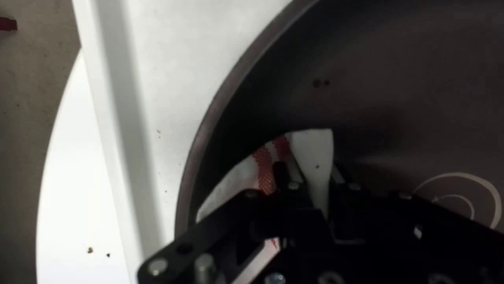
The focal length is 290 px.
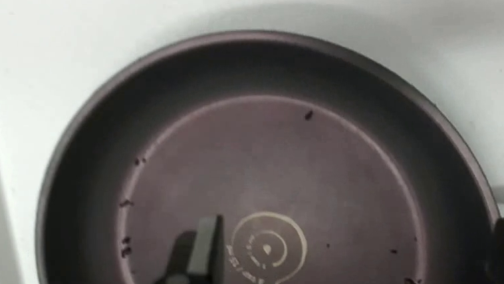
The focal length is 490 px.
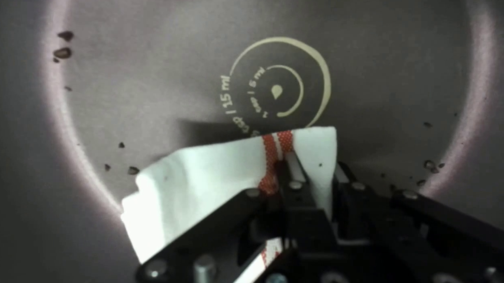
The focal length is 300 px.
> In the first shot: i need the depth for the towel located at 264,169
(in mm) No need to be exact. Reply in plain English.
About 163 millimetres from the camera.
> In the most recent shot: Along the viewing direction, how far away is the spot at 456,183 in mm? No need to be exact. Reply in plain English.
Roughly 191 millimetres.
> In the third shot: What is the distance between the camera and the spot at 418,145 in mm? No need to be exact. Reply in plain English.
Roughly 183 millimetres.
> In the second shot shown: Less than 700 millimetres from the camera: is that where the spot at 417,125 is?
Yes
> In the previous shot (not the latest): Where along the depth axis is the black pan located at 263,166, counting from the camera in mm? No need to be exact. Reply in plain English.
Somewhere near 362 millimetres.
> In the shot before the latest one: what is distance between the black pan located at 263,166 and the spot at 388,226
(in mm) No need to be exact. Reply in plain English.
I'd say 102 millimetres.
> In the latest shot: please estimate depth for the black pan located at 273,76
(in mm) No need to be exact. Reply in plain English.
167 millimetres from the camera.
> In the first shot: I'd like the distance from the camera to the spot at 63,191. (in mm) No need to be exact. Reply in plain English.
About 211 millimetres from the camera.
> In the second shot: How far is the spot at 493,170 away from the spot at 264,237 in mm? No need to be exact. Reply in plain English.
About 169 millimetres apart.
